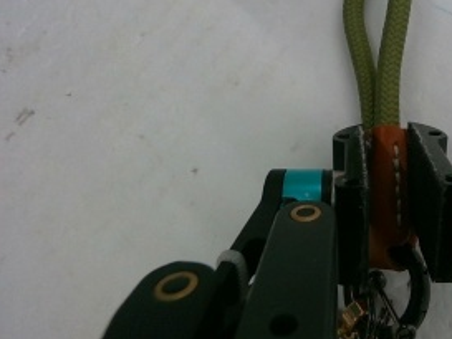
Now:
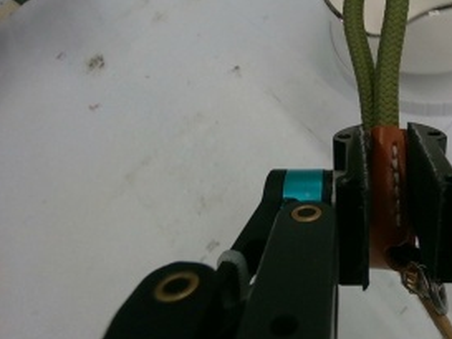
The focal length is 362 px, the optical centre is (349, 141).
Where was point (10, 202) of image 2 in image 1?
out of view
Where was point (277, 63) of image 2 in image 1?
out of view
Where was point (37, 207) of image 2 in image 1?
out of view
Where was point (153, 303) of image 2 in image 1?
on the gripper
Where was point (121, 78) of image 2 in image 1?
out of view
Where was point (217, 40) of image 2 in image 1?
out of view
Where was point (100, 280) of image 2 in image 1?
out of view
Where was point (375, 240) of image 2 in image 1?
on the gripper
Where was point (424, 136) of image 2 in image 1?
on the gripper
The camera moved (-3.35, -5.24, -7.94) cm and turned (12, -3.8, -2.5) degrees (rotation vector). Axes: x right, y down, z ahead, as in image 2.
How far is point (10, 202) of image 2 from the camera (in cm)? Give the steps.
In image 1: out of view, so can't triangulate
Estimated depth: about 28.7 cm
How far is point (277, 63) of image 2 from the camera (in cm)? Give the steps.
In image 1: out of view, so can't triangulate
Estimated depth: about 29.3 cm
